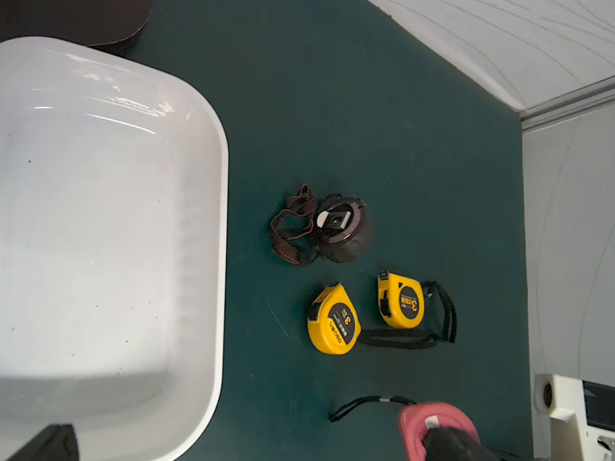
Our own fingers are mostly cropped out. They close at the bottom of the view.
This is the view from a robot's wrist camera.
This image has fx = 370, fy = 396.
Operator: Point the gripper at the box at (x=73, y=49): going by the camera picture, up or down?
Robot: up
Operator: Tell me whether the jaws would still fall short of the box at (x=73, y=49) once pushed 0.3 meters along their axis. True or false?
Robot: false
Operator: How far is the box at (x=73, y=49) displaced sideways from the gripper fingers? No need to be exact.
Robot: left by 0.12 meters
